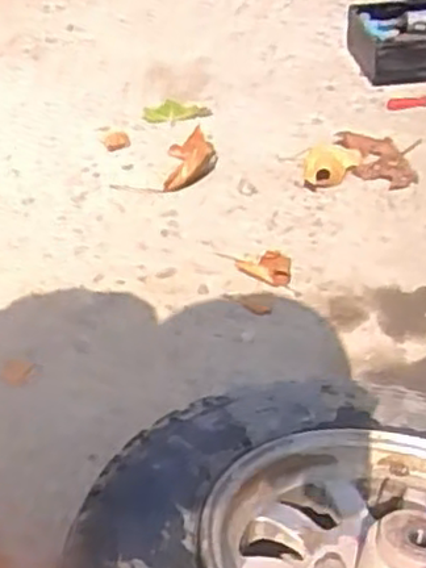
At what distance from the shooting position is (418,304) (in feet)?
2.98

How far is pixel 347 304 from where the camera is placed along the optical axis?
0.92 metres

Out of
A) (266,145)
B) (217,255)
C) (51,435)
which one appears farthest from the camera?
(266,145)

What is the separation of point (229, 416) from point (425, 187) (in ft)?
1.90

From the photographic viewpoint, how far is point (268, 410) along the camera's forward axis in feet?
2.03

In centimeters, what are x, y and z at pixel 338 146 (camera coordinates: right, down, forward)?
(17.3, -18.5, 117.0)

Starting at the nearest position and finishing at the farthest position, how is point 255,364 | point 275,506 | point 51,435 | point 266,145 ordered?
point 275,506, point 51,435, point 255,364, point 266,145

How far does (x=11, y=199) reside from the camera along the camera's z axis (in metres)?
1.15

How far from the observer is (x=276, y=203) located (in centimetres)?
108.6

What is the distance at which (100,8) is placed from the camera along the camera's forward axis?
65.32 inches

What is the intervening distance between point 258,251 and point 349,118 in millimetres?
334

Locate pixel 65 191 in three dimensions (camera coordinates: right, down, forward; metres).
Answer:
(-0.196, -0.119, 1.153)

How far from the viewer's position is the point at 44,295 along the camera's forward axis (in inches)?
38.24

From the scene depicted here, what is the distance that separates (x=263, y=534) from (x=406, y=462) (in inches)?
5.25

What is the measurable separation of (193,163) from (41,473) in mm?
525

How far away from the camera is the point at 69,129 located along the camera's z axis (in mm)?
1272

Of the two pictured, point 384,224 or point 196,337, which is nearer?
point 196,337

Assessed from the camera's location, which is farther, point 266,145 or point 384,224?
point 266,145

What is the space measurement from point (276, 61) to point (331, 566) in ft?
3.45

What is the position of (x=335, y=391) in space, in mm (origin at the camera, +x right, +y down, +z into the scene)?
(98, 85, 653)

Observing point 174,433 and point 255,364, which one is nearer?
point 174,433

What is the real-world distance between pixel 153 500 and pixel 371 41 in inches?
38.96

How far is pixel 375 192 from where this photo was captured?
1092mm
